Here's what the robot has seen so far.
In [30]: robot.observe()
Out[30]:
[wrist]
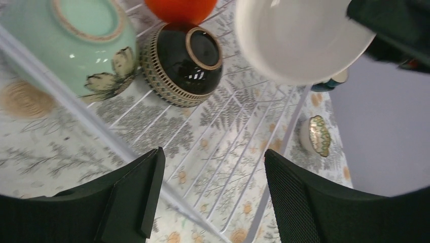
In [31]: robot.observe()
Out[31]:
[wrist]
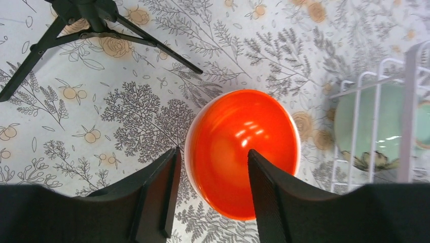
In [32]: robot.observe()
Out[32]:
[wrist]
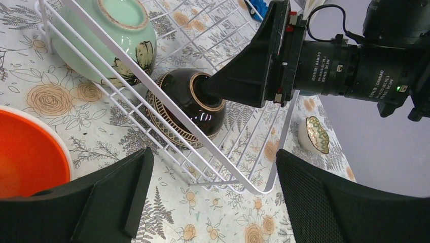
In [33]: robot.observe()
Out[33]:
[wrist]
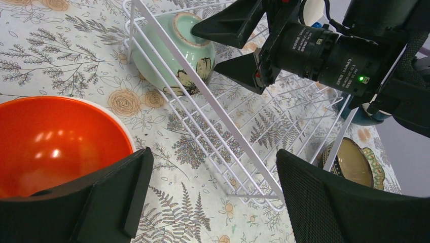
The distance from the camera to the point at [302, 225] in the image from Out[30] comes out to 8.3 cm.
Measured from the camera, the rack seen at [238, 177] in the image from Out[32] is 20.9 cm away.
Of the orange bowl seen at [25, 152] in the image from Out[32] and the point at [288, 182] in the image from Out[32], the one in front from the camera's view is the point at [288, 182] in the image from Out[32].
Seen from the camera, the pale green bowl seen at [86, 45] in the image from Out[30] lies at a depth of 17.9 cm.
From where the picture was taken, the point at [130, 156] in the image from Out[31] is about 22.6 cm away.
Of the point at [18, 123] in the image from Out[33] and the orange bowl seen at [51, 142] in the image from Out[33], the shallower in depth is the point at [18, 123] in the image from Out[33].
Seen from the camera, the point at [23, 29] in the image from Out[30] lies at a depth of 17.4 cm.
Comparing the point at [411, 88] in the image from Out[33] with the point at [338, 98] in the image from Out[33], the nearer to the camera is the point at [411, 88] in the image from Out[33].
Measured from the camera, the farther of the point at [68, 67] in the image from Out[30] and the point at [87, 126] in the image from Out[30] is the point at [87, 126] in the image from Out[30].
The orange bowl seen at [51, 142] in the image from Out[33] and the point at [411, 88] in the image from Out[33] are 32.9 cm apart.
